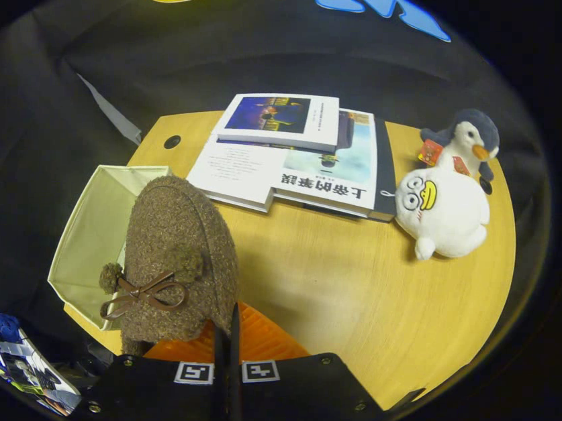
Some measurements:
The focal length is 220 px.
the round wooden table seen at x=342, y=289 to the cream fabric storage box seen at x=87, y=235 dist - 18.6 in
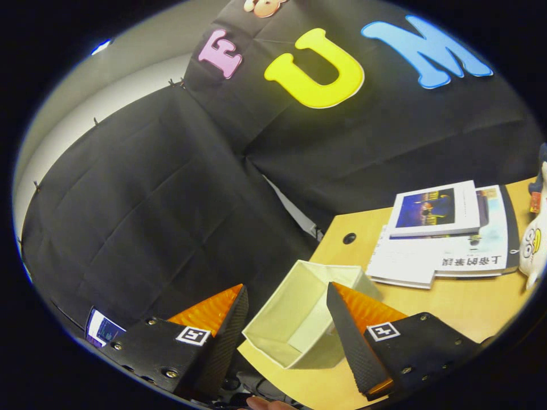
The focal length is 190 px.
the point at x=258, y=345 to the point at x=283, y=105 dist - 35.1 in
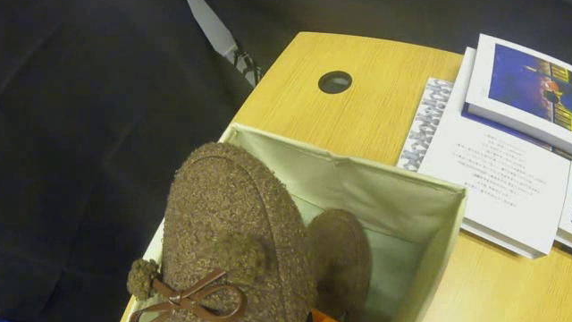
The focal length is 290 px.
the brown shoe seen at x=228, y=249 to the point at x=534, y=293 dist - 13.6 in
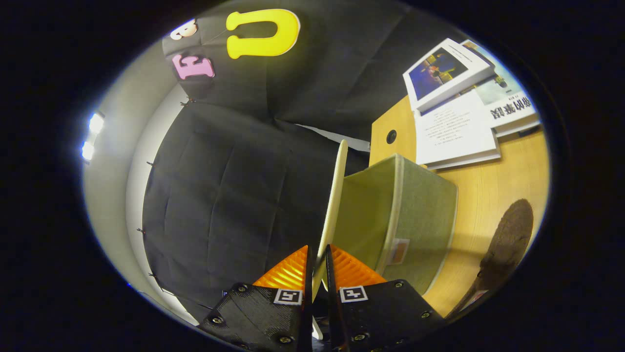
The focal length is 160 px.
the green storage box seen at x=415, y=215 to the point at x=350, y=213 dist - 7.3 in
